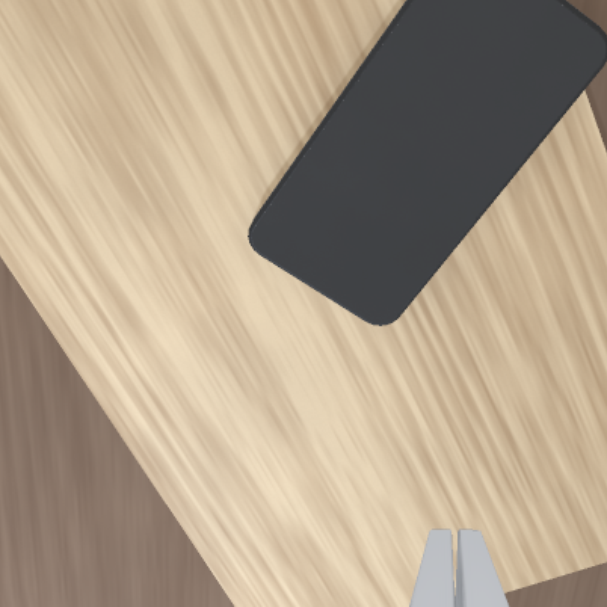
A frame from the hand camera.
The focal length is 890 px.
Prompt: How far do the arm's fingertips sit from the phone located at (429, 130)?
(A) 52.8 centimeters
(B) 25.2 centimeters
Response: B

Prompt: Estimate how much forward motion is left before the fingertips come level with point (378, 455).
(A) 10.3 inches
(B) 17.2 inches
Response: A

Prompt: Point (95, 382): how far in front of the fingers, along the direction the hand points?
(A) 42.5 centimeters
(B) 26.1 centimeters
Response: B

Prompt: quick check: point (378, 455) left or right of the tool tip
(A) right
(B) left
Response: B

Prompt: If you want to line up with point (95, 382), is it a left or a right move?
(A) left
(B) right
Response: A

